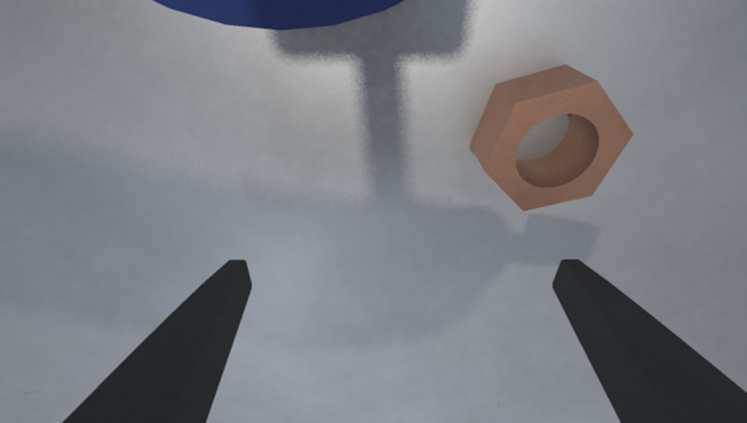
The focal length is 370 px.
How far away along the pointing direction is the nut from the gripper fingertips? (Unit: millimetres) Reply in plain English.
Something like 21mm.
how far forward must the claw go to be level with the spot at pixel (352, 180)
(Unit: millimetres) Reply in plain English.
31mm or so.
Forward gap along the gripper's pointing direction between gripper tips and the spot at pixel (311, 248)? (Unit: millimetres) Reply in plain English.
About 31mm along the axis.
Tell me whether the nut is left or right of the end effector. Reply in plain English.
The answer is right.
